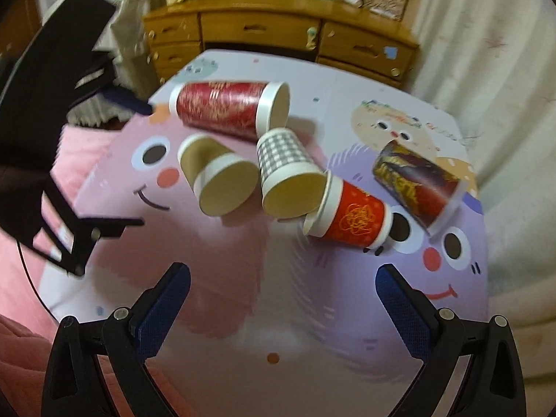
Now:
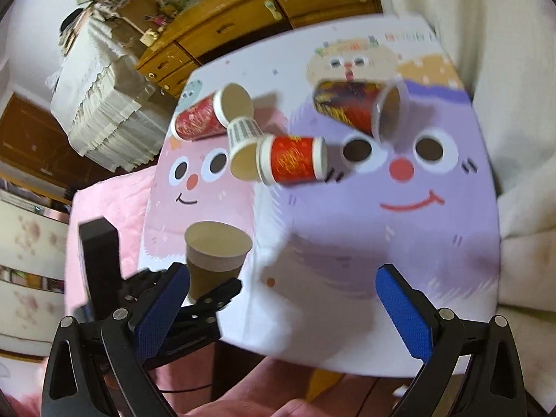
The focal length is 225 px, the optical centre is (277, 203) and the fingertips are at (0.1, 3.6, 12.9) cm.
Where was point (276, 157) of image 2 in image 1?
[345, 207]
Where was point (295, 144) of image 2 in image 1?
[368, 201]
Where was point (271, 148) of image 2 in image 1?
[341, 193]
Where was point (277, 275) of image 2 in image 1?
[284, 352]
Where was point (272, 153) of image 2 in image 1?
[341, 200]
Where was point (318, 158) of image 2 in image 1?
[387, 228]
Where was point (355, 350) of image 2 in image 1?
out of view
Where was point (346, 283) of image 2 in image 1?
[367, 367]
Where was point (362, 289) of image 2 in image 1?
[380, 372]
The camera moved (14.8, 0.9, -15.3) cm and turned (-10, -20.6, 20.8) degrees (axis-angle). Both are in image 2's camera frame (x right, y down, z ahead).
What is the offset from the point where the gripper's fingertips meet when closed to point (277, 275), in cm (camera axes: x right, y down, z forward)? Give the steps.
Same point in image 1: (284, 352)
Lens distortion: too large to triangulate
Depth by eye ≈ 31.5 cm
Right of the camera ≈ 0.0 cm
Down from the camera ≈ 10.5 cm
From the fingertips = (right, down, depth) − fingertips = (0.0, 10.5, 31.5) − (0.1, 3.6, 12.9) = (-0.1, 6.9, 18.6) cm
Between the fingers? no
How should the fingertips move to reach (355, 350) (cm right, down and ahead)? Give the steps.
Same point in image 1: out of view, so can't triangulate
Depth by eye ≈ 24.5 cm
Right of the camera ≈ 10.7 cm
Down from the camera ≈ 20.1 cm
From the fingertips = (right, down, depth) − fingertips = (10.7, 20.1, 24.5) − (0.1, 3.6, 12.9) = (10.6, 16.5, 11.6) cm
Between the fingers? no
